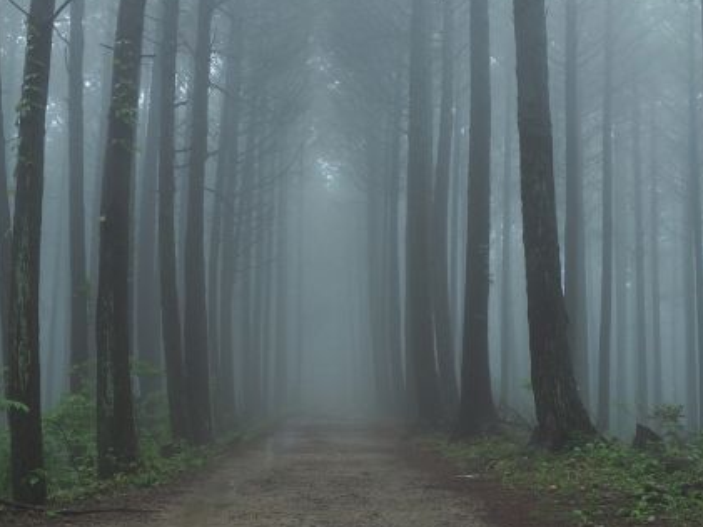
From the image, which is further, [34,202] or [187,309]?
[187,309]

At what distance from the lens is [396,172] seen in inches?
1105

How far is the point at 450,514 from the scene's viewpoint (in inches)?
304

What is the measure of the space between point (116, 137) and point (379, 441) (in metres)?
9.54

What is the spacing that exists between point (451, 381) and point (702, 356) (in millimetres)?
11102

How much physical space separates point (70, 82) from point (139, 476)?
9881 mm

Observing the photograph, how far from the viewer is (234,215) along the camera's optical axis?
2544 cm

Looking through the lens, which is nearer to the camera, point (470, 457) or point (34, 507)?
point (34, 507)

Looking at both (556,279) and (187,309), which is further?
(187,309)

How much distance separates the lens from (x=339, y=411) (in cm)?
4082

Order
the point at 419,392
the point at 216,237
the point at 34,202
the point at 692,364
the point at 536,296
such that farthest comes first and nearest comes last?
the point at 692,364, the point at 216,237, the point at 419,392, the point at 536,296, the point at 34,202

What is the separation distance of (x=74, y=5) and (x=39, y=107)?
11.6 meters

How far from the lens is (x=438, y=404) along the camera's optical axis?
19.0 metres

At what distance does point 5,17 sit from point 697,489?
84.9 ft

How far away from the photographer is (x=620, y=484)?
8.19 meters

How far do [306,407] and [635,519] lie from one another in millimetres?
38820

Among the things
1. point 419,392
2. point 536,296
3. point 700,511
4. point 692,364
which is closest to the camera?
point 700,511

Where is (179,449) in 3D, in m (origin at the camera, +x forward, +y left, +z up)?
(14.42, 2.75, -2.97)

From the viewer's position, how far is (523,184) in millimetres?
11549

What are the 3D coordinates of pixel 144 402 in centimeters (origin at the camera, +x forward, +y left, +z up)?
(1833, 421, -283)

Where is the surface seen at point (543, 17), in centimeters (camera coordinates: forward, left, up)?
(1212, -258, 332)

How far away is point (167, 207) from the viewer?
51.8 ft

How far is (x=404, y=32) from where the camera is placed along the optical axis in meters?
22.9
